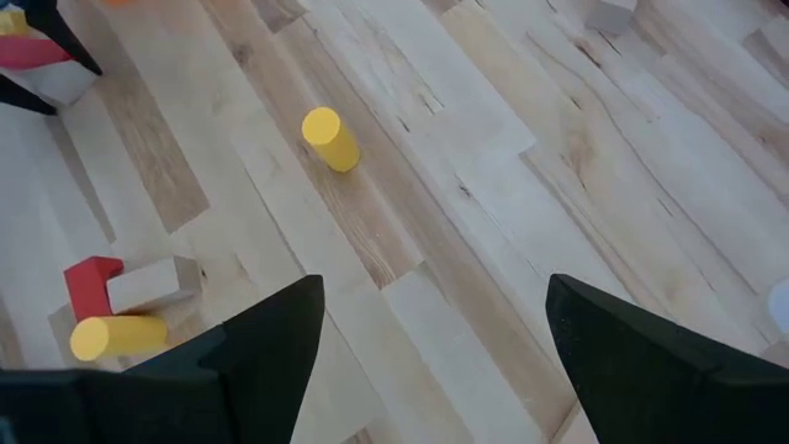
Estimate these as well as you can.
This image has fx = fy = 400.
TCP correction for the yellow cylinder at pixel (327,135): left by 6.2 centimetres, up by 1.7 centimetres
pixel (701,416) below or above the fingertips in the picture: below
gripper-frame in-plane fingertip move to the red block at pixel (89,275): left by 26.2 centimetres, down by 9.4 centimetres
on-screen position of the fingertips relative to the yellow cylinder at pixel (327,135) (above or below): below
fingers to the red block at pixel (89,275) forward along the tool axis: 19.0 centimetres
